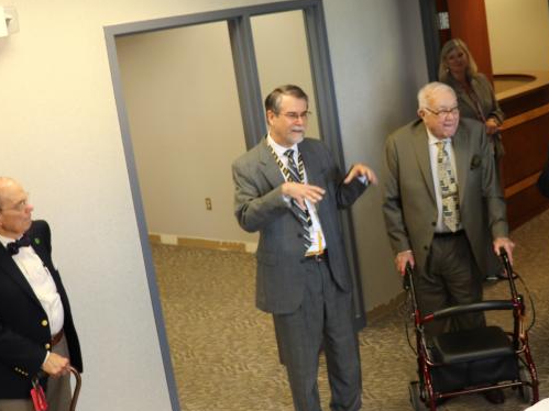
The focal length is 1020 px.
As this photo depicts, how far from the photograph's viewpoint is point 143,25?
5.38 metres

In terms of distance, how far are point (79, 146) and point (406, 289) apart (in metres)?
1.77

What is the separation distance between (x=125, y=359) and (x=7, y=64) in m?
1.61

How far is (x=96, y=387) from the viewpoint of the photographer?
515 cm

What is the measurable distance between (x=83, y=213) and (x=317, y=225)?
1169 mm

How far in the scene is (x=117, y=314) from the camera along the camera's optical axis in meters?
5.26

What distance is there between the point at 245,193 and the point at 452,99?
120cm

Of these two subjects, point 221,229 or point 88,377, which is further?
point 221,229

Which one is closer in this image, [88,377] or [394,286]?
[88,377]

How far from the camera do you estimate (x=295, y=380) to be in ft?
16.4

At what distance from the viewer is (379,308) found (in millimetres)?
7131

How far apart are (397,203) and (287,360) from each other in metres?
1.08

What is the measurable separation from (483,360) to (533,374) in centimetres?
25

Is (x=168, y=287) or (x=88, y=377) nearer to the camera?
(x=88, y=377)

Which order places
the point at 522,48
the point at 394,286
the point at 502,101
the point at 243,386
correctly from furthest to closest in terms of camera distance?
the point at 522,48
the point at 502,101
the point at 394,286
the point at 243,386

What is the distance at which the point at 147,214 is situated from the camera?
35.0 feet

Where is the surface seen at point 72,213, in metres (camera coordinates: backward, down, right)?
(-5.03, 0.04, -0.99)

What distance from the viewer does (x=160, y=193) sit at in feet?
34.2

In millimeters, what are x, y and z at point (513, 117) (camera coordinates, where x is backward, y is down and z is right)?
(-9075, -790, 2129)

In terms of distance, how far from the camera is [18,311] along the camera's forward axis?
433 centimetres

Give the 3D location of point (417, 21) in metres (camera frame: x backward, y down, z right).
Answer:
(-7.24, -1.30, 1.01)

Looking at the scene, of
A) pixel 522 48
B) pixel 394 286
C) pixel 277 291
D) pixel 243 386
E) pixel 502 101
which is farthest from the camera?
pixel 522 48

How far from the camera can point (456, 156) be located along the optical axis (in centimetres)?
529
